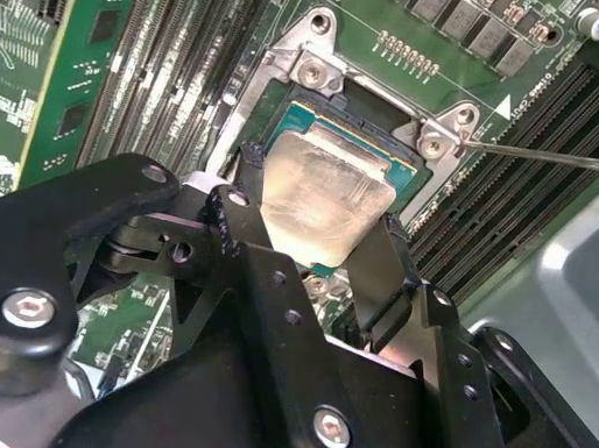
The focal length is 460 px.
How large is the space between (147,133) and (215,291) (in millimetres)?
79

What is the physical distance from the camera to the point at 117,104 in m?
0.15

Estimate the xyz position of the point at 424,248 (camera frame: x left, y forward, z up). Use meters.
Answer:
(-0.049, 0.182, -0.010)

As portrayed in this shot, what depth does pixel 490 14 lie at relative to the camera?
0.440 feet

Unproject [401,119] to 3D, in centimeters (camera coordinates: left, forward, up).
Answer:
(-3.3, 15.1, 3.4)

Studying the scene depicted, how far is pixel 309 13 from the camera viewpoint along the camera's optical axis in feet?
0.44

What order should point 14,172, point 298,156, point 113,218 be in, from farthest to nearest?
point 14,172 > point 298,156 > point 113,218

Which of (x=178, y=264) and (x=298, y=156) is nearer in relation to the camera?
(x=178, y=264)

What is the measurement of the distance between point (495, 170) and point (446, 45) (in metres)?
0.05

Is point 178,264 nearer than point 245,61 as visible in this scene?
Yes

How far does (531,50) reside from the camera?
13.8 centimetres

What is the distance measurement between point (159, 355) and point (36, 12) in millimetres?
150

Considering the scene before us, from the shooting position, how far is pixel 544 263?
181 mm

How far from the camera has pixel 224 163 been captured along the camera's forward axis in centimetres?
16.0

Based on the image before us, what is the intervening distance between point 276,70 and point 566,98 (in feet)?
0.30

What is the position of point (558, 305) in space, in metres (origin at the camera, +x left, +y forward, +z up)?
(-0.094, 0.168, -0.030)

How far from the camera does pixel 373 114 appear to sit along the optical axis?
0.494 ft

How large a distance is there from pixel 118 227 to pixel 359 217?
0.08m

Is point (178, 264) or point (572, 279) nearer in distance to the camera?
point (178, 264)

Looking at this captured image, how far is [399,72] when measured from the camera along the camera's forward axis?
0.474 ft

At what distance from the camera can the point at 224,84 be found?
0.14 meters

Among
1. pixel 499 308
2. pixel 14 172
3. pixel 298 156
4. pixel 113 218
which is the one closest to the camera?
pixel 113 218
